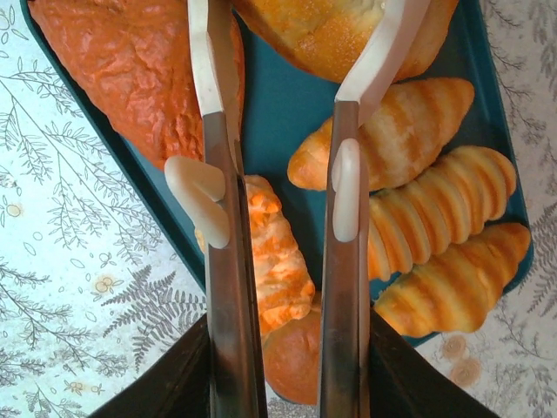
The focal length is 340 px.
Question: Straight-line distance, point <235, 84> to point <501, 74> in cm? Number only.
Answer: 26.1

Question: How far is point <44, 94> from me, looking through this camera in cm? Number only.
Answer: 21.2

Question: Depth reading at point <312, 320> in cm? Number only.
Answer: 24.9

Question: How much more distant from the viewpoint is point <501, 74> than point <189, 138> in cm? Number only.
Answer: 7.1

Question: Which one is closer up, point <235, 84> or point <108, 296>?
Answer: point <235, 84>

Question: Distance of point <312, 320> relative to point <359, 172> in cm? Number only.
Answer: 19.0

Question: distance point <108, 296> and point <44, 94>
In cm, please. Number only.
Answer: 14.6

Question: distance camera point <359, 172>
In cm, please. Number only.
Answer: 8.1

